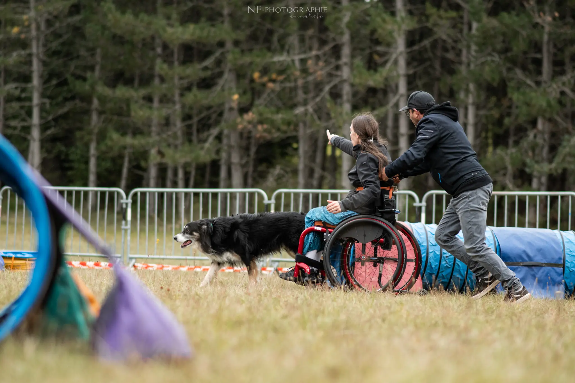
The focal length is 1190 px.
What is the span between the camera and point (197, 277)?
14.4m

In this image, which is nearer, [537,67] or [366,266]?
[366,266]

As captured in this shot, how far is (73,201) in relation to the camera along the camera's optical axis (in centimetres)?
1980

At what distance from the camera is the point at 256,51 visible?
3816 centimetres

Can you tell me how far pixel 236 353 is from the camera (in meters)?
5.53

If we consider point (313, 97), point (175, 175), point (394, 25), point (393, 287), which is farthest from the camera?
point (175, 175)

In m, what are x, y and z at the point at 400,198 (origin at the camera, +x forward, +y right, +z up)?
(29.50, 2.82, -0.17)

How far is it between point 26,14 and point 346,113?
14702mm

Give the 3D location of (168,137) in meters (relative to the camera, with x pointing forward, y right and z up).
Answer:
(43.37, -4.35, 1.96)

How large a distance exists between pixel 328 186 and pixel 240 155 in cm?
585

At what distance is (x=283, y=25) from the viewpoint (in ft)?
142

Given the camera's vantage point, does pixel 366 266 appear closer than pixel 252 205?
Yes

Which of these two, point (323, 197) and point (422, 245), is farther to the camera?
point (323, 197)

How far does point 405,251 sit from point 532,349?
15.2ft

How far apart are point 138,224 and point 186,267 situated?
11.7 ft

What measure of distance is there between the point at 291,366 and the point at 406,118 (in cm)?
3210

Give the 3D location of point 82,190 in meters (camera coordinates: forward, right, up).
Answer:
(20.58, -3.55, 0.02)

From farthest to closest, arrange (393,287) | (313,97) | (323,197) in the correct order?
1. (313,97)
2. (323,197)
3. (393,287)

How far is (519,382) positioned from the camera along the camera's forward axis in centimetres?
485

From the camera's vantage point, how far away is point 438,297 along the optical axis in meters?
10.4

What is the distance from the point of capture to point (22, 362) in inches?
201

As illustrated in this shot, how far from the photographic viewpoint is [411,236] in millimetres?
11055

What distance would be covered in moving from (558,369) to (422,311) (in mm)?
3105
